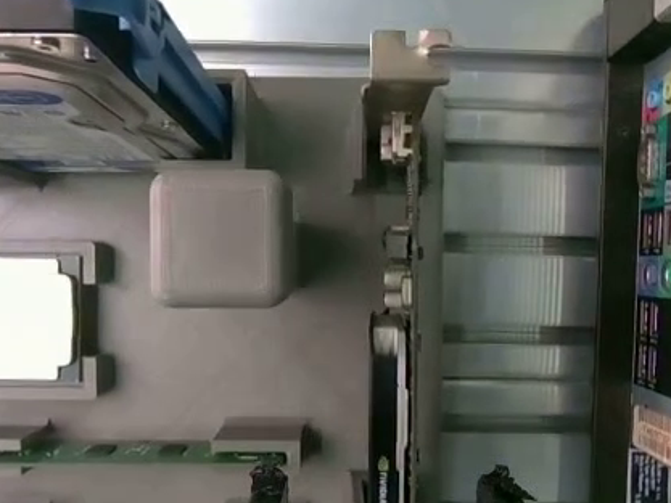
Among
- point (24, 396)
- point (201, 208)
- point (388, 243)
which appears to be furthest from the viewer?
point (24, 396)

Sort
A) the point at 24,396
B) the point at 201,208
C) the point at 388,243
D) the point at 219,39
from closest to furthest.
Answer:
the point at 201,208
the point at 388,243
the point at 24,396
the point at 219,39

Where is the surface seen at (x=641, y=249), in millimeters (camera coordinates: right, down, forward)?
(126, -1, 257)

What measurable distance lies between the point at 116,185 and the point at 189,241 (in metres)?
0.155

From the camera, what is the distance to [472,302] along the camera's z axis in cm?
27.8

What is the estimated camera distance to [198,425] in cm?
27.1

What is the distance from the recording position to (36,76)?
0.475 feet

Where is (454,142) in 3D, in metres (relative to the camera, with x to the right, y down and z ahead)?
(0.052, -0.048, 0.280)

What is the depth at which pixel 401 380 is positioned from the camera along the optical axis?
19.5 cm

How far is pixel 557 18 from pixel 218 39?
5.84 inches

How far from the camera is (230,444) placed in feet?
0.816

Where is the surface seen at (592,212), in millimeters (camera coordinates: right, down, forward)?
(114, -17, 277)

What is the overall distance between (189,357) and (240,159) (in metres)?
0.092

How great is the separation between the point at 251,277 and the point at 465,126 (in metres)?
0.176

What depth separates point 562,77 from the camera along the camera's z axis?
0.280m

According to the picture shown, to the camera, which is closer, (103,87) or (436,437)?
(103,87)

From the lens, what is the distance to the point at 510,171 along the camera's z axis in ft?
0.916

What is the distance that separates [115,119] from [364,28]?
0.138 m

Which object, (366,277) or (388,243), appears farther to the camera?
(366,277)

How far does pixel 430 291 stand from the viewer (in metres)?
0.273

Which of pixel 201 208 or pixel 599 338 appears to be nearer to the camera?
pixel 201 208

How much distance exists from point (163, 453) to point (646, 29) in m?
0.248

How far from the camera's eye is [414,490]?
0.200m
